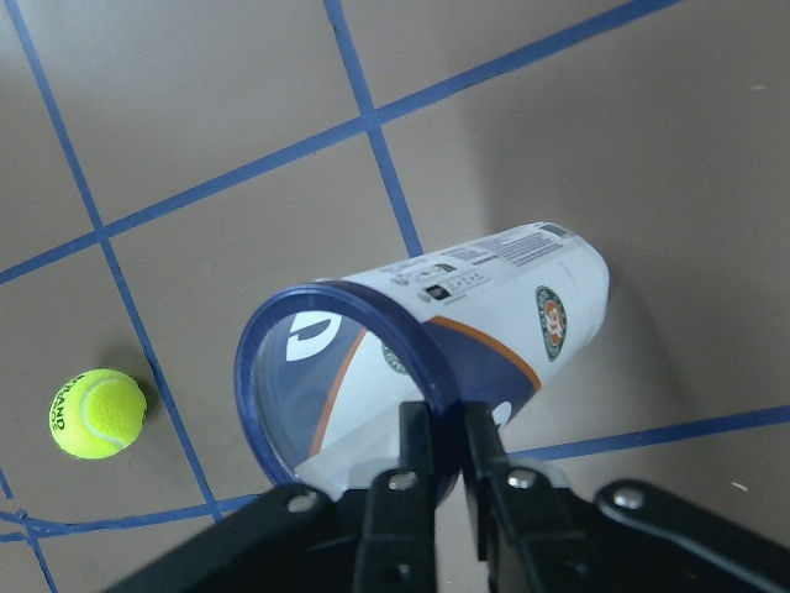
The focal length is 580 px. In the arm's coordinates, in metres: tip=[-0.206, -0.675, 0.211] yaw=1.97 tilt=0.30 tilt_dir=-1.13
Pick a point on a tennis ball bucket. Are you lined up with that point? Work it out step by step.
Tennis ball bucket: at (478, 320)
Where the gripper would land: (446, 434)
Error right in the picture ≈ 0.003 m
Error up in the picture ≈ 0.025 m
Picture right, in the arm's axes = (cos(yaw), sin(yaw)) = (cos(1.97), sin(1.97)) = (-0.389, 0.921)
Picture up, in the arm's axes = (-sin(yaw), cos(yaw)) = (-0.921, -0.389)
Move = error right × picture right + error up × picture up = 0.003 × (-0.389, 0.921) + 0.025 × (-0.921, -0.389) = (-0.024, -0.007) m
Goal = tip + move = (-0.206, -0.675) + (-0.024, -0.007) = (-0.230, -0.682) m
Distance to move = √((-0.024)² + (-0.007)²) = 0.025 m
Lined up (within 0.02 m)? 0.025 ≥ 0.02, so no
